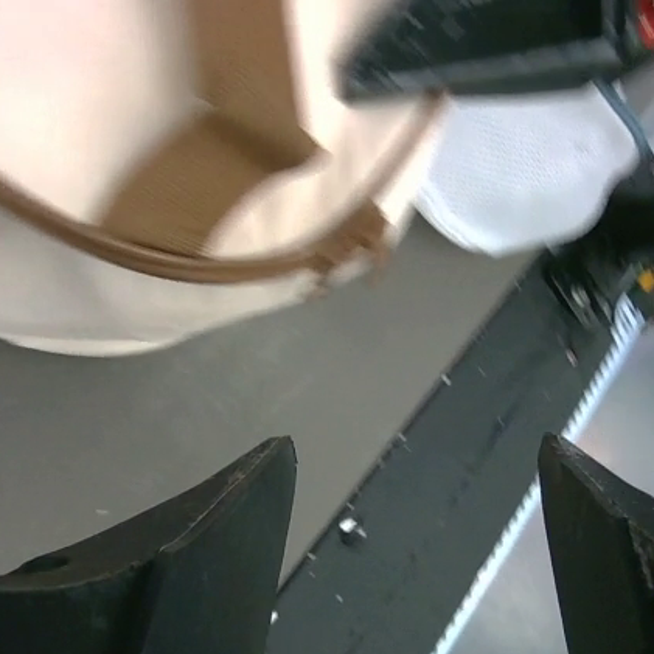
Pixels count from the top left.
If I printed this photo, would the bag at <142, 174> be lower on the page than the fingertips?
No.
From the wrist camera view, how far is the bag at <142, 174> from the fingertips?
9 centimeters.
